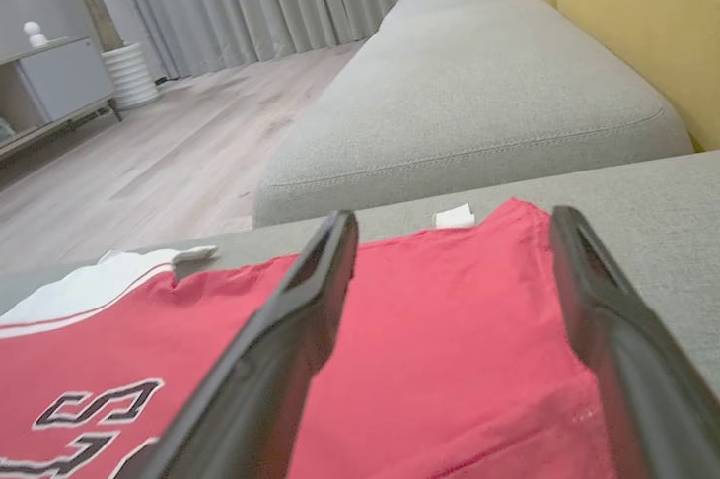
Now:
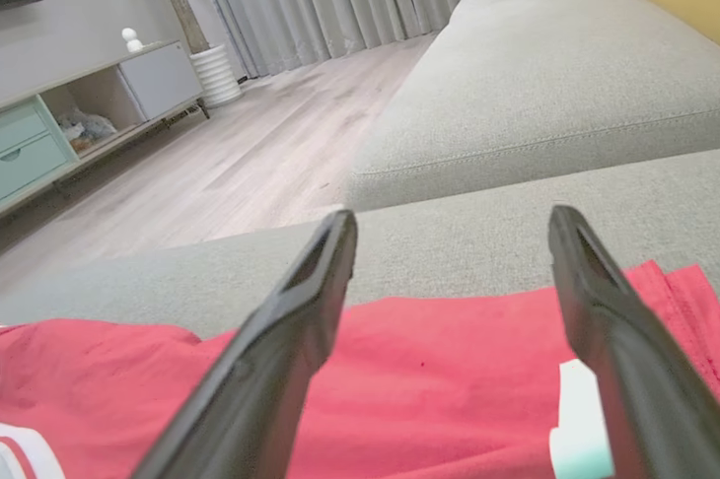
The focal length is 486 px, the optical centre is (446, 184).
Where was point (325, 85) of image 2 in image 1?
[251, 89]
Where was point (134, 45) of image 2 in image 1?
[38, 40]
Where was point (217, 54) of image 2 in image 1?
[132, 53]
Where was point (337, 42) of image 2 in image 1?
[265, 45]
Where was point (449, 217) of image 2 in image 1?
hidden
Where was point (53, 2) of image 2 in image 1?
out of view
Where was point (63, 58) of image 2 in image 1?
out of view
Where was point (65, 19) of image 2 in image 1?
out of view
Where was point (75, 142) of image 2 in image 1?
out of view
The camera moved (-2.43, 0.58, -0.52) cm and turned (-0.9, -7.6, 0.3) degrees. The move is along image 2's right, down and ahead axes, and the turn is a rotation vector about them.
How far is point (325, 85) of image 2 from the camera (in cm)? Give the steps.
Match in image 1: (251, 89)
Lens distortion: small
With the camera's turn undone = (251, 89) rotated by (0.9, 7.6, -0.3) degrees = (322, 86)
Parallax in x = 322 − 325 = -3 px, too small to triangulate
Depth ≈ 286.0 cm
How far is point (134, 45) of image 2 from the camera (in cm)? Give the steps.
Match in image 1: (38, 40)
Lens distortion: too large to triangulate
Depth ≈ 269.3 cm
